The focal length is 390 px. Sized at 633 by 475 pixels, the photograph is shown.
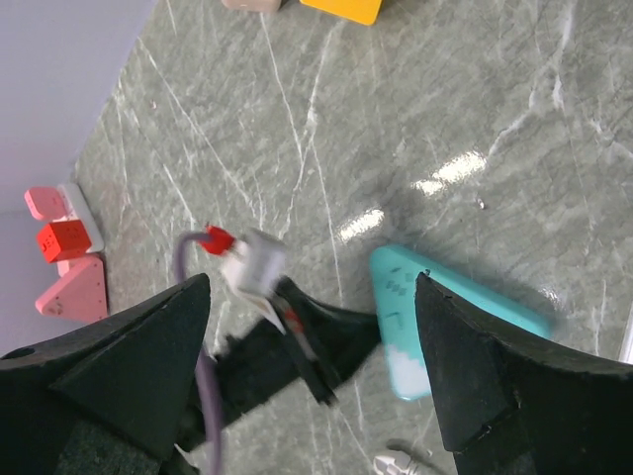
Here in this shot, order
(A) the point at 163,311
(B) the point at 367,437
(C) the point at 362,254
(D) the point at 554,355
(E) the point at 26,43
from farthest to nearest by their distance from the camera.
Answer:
(E) the point at 26,43 → (B) the point at 367,437 → (C) the point at 362,254 → (A) the point at 163,311 → (D) the point at 554,355

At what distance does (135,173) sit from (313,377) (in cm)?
49.2

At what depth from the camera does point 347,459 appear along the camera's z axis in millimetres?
473

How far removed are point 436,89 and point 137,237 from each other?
568mm

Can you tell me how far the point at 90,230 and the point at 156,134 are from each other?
0.31 meters

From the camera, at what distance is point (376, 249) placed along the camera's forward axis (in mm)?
352

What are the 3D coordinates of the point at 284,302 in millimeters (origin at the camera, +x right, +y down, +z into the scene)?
(-30, 51, 298)

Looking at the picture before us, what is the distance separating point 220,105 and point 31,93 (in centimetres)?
31.8

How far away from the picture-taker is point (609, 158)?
253 millimetres

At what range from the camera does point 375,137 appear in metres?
0.35

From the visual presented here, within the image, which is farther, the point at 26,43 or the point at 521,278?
the point at 26,43

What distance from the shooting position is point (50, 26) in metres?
0.48

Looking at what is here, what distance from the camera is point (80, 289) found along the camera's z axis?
757mm

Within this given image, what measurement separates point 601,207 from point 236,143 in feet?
1.22

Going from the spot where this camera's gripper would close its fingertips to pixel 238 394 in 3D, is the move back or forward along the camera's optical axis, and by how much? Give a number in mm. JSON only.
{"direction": "forward", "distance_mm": 148}

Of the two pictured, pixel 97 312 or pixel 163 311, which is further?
pixel 97 312

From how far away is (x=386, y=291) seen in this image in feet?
1.13

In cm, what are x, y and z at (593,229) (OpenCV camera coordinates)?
(18.8, -0.5, 26.7)

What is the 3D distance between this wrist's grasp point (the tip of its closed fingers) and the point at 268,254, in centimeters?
13.5

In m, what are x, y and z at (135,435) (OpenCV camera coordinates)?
(-0.046, 0.048, 0.093)

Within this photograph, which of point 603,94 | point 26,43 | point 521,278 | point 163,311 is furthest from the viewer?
point 26,43

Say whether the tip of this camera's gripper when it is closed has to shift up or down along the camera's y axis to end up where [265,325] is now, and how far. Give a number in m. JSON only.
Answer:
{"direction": "down", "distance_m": 0.054}

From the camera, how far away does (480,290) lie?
0.984ft

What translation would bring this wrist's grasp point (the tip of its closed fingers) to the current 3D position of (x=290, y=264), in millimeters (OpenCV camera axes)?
(-34, 16, 309)

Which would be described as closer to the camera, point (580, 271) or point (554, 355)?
point (554, 355)

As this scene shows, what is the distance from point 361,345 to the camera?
35.2 centimetres

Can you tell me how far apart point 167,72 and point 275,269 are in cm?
38.4
